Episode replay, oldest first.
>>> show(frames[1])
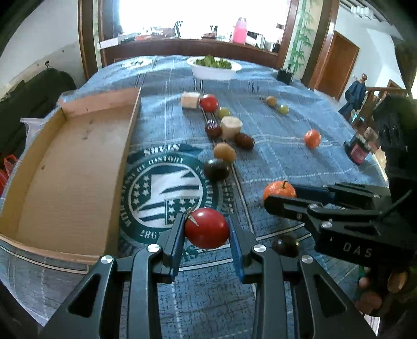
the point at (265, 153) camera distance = 0.218m
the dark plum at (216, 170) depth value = 0.172m
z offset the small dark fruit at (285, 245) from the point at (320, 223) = 0.049m
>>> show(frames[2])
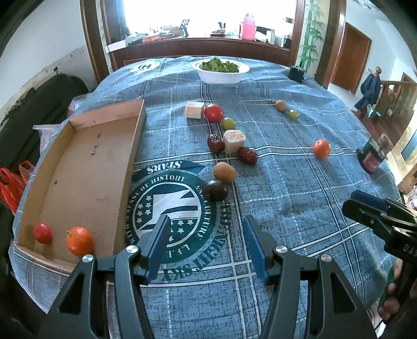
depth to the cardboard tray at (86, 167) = 0.210m
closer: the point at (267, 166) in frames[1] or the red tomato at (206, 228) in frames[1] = the red tomato at (206, 228) in frames[1]
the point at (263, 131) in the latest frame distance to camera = 0.257m
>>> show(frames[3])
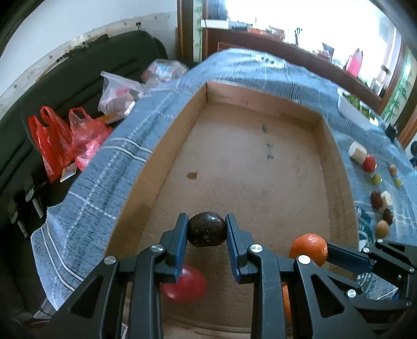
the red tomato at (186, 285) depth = 0.085m
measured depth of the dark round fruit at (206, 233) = 0.102m
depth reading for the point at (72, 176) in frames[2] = 0.200m
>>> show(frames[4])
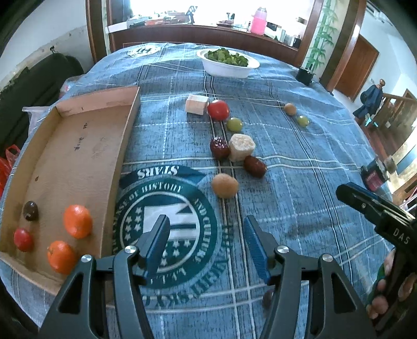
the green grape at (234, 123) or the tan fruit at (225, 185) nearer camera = the tan fruit
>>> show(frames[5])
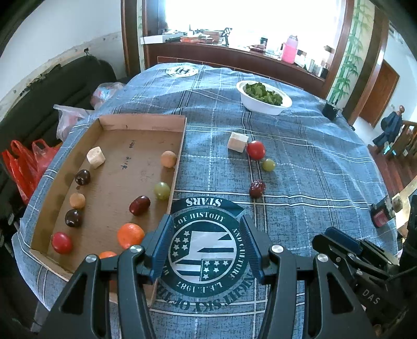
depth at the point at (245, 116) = 0.338m
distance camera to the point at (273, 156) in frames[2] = 0.223m
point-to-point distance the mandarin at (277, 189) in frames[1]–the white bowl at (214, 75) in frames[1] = 0.327m
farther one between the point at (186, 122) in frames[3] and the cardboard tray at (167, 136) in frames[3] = the point at (186, 122) in frames[3]
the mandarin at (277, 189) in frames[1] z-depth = 0.145m
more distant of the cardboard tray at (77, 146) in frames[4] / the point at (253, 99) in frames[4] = the point at (253, 99) in frames[4]
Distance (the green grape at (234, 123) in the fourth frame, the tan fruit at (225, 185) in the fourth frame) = 0.106m
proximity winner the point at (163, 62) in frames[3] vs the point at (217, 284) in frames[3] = the point at (217, 284) in frames[3]
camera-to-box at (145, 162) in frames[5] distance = 0.247m
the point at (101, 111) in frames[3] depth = 0.638m
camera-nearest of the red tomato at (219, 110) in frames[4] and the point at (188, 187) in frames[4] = the point at (188, 187) in frames[4]
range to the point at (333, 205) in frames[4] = 0.178m
